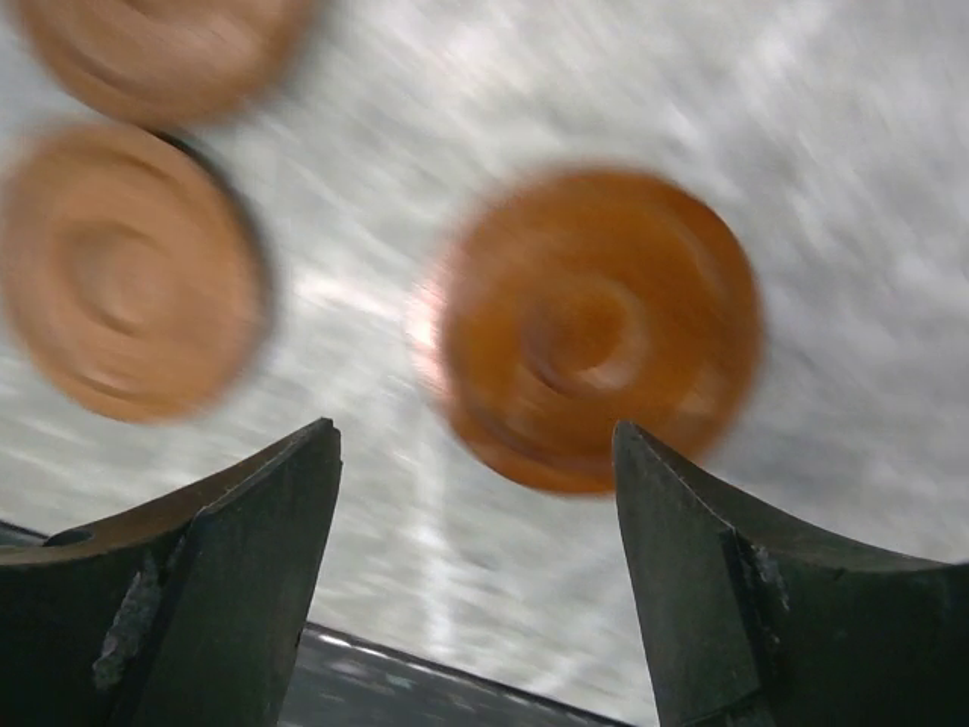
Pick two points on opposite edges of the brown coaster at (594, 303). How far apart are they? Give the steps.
Actual size ≈ 11.2 cm
Opposite edges: (432, 389), (748, 266)
Size in pixels = √((748 − 432)² + (389 − 266)²) = 339 px
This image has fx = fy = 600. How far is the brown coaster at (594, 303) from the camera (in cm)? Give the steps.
Distance from the camera = focal length × actual size / size in pixels = 600 × 11.2 / 339 = 19.8 cm
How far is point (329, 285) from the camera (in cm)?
21.2
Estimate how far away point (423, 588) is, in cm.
23.9
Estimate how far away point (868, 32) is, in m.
0.17
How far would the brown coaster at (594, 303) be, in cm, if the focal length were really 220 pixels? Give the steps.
Distance from the camera = focal length × actual size / size in pixels = 220 × 11.2 / 339 = 7.3 cm
